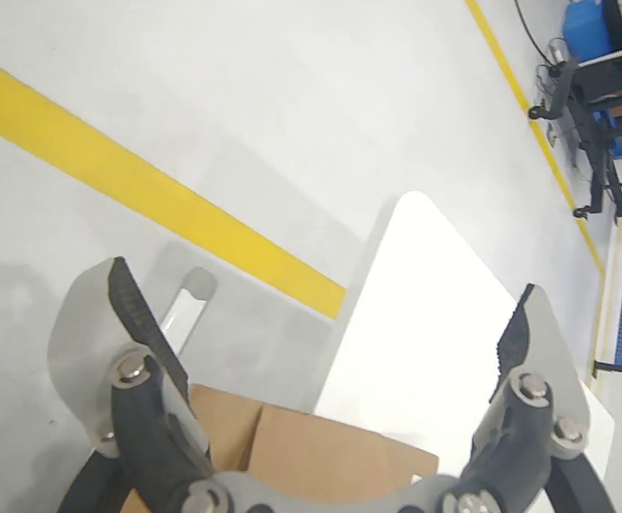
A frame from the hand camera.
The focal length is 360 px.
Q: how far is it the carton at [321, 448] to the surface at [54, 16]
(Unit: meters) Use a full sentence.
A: The straight-line distance between the carton at [321, 448] and the surface at [54, 16] is 0.841 meters.
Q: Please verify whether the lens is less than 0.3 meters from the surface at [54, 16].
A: No.
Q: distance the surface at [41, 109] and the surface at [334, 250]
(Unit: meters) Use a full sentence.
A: The vector from the surface at [41, 109] to the surface at [334, 250] has a length of 0.711 meters.
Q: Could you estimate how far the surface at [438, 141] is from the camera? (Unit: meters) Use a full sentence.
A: The z-distance from the camera to the surface at [438, 141] is 1.373 meters.
